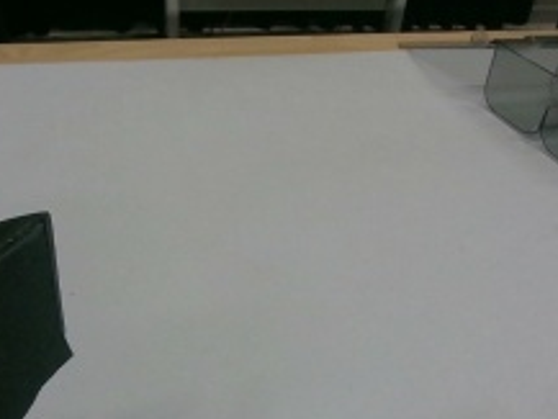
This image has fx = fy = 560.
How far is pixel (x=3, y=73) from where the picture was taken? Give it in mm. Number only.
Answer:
383
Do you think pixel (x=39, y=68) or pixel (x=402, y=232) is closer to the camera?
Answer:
pixel (x=402, y=232)
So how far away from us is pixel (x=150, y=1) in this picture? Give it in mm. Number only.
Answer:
1856
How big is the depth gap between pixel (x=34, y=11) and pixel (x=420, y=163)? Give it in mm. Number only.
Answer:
1453
